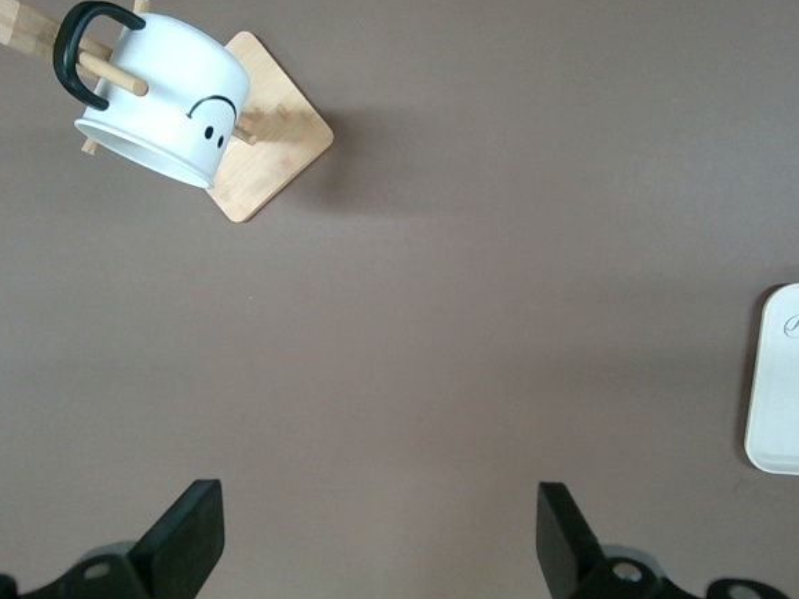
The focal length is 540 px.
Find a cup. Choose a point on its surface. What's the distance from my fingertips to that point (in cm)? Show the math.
Where the fingertips would meet: pixel (380, 510), depth ≈ 16.4 cm
Cup: pixel (172, 131), depth ≈ 33.6 cm
Forward = object depth - fingertip depth = 33.6 - 16.4 = 17.2 cm
Right of the fingertips ≈ -14.3 cm
Down from the fingertips ≈ -17.5 cm
Straight-line distance = sqrt(forward^2 + right^2 + down^2) = sqrt(17.2^2 + (-14.3)^2 + (-17.5)^2) = 28.4 cm
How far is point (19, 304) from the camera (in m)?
0.69
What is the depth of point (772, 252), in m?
0.59
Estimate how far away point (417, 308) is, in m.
0.64
